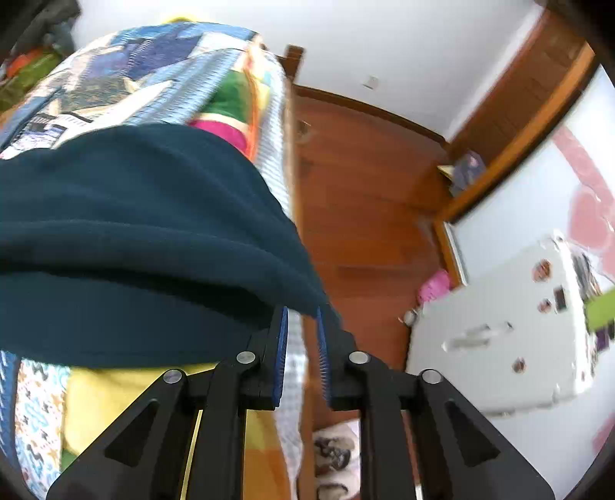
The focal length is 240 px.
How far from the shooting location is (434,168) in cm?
145.6

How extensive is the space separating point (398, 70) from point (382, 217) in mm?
1134

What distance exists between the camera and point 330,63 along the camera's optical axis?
1168 millimetres

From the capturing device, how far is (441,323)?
2.111 ft

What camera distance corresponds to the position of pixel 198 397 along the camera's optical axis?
0.206 feet

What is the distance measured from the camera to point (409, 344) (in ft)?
2.729

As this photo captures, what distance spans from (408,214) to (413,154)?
0.630 metres

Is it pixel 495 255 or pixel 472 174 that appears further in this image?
pixel 472 174

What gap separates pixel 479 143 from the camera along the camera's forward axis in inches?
48.75

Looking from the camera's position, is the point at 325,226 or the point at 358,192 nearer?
the point at 325,226

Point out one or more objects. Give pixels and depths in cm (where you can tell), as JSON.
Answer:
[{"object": "wooden floor", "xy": [365, 192], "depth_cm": 112.7}, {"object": "white cabinet", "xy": [500, 327]}]

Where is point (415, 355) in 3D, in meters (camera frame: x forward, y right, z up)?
(0.724, 0.412, -0.358)

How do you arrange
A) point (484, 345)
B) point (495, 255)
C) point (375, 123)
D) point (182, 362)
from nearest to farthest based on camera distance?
point (182, 362) → point (484, 345) → point (495, 255) → point (375, 123)

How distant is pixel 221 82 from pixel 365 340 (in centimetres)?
85.3

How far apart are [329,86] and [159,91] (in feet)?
4.899

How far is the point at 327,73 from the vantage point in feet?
4.070

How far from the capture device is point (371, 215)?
1.069 metres

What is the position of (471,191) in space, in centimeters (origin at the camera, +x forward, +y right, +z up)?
(83.4, 76.2, 28.1)
